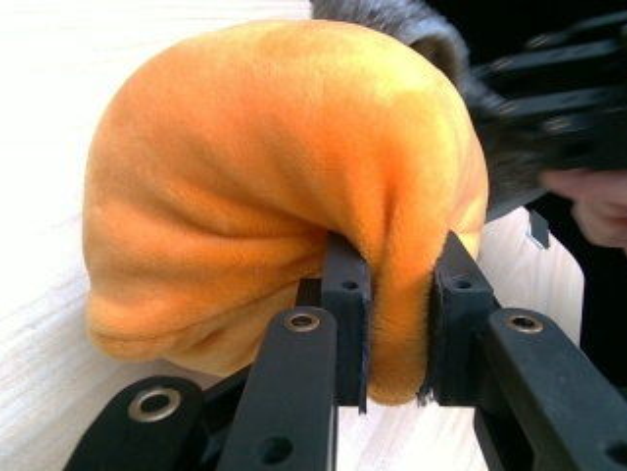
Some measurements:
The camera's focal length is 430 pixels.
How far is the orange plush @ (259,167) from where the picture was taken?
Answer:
8.4 centimetres
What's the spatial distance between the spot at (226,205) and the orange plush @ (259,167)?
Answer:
1.2 centimetres
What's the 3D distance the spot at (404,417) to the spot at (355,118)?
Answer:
16.0 centimetres
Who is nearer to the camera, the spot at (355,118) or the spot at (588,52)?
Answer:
the spot at (355,118)
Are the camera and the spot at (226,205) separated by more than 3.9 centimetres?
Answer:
yes
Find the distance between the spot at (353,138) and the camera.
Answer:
7.7 centimetres
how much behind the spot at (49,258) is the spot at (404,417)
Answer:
3.2 centimetres
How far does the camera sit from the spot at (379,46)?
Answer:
7.9 centimetres
